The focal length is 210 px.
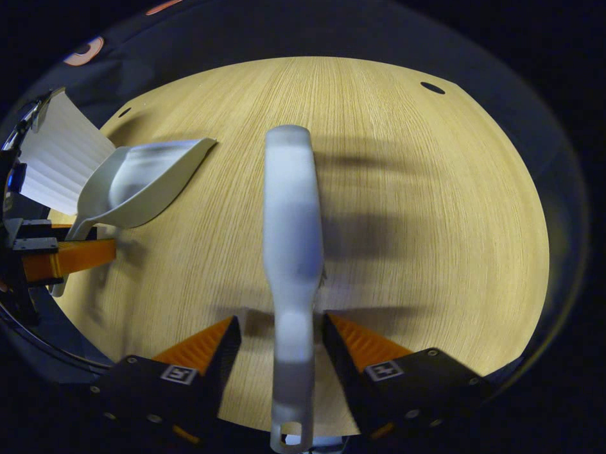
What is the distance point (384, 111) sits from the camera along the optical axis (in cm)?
22.9

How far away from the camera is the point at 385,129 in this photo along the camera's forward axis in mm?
216

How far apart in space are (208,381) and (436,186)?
26.4cm

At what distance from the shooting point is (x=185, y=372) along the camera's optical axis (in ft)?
0.192

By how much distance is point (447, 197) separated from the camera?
18.4cm

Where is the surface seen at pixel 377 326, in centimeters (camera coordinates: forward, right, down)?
(14.8, 6.6, 9.3)

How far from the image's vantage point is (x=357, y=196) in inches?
7.33

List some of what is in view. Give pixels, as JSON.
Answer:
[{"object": "dustpan", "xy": [139, 179]}, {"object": "small broom", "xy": [291, 208]}, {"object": "bin", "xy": [60, 157]}]

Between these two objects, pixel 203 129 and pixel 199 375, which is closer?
pixel 199 375

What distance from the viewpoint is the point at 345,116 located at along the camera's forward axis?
0.224m

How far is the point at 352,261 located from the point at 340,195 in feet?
0.225

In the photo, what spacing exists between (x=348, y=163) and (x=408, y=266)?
0.416ft

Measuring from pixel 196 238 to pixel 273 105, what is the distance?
224 millimetres

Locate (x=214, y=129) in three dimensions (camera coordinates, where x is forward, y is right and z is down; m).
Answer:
(0.230, -0.115, -0.153)

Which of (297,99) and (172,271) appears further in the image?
(297,99)

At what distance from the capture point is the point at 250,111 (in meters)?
0.236

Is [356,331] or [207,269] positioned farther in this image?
[207,269]

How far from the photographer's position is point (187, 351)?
0.263 ft
